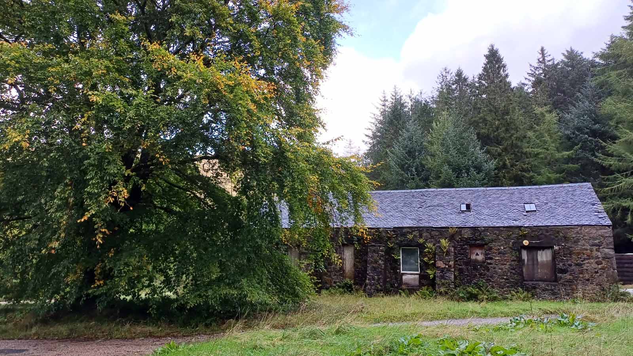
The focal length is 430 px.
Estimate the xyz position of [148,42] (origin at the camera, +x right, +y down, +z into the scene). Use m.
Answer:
(-3.75, -3.03, 9.70)

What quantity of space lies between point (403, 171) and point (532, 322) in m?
24.7

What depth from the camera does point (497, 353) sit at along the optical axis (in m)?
5.52

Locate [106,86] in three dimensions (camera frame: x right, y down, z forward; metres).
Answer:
(-4.34, -1.88, 8.95)

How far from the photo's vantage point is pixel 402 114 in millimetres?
41688

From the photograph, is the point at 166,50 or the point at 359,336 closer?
the point at 359,336

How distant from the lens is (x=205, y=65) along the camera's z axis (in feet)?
38.0

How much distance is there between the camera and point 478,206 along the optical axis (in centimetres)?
1820

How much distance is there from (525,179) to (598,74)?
1135 cm

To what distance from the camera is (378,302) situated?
14.8 m

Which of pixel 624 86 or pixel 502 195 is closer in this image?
pixel 502 195

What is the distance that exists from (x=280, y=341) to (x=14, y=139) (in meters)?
5.78

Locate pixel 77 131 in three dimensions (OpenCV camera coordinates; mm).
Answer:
(-4794, -933, 8695)

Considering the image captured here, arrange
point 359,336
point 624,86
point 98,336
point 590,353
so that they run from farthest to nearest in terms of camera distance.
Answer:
point 624,86
point 98,336
point 359,336
point 590,353

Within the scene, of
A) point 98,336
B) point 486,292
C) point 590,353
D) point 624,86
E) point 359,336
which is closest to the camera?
point 590,353

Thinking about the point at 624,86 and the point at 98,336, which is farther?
the point at 624,86

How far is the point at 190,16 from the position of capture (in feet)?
34.0

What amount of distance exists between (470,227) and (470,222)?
0.88 feet

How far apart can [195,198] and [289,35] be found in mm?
5059

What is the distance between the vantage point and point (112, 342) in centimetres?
902

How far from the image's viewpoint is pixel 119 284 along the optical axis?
31.1 feet

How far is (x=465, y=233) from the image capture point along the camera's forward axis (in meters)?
17.1

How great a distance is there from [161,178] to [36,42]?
160 inches
